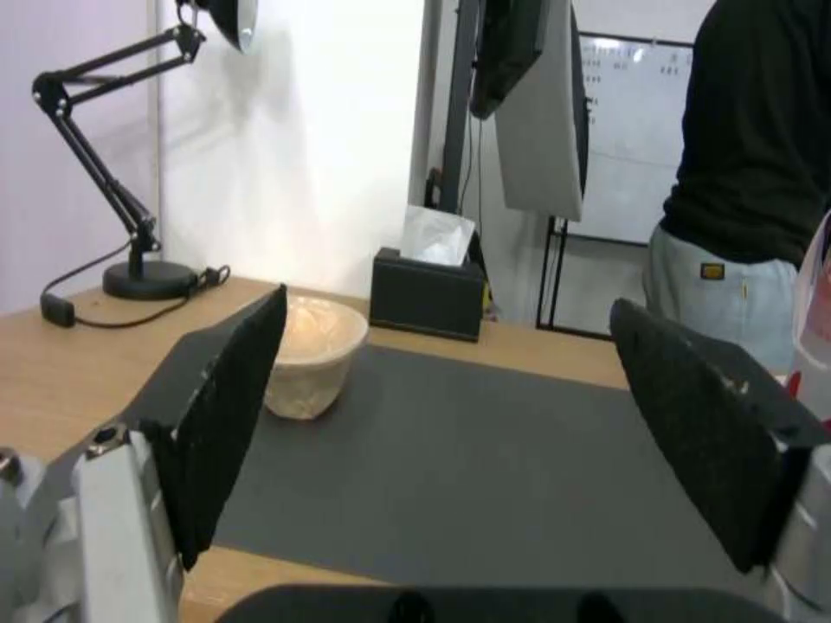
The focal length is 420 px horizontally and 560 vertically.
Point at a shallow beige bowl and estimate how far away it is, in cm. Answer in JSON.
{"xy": [313, 365], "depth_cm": 40.1}
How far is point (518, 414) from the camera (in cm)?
53.6
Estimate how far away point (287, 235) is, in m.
0.886
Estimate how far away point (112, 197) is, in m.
0.712
